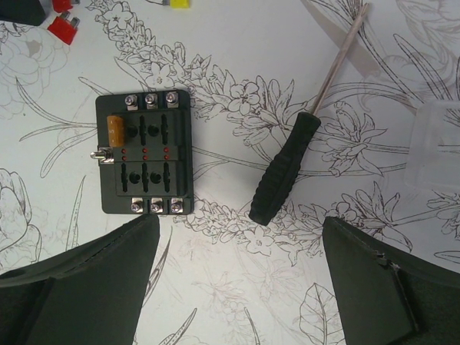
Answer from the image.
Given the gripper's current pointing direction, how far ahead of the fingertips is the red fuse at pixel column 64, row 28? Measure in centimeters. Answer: Approximately 14.5 cm.
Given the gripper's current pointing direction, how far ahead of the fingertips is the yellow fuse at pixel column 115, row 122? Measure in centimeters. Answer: Approximately 6.8 cm.
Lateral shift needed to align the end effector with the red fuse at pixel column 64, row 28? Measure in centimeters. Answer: About 12.6 cm to the left.
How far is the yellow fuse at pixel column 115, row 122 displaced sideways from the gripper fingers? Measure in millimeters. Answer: 75 mm to the left, more or less.
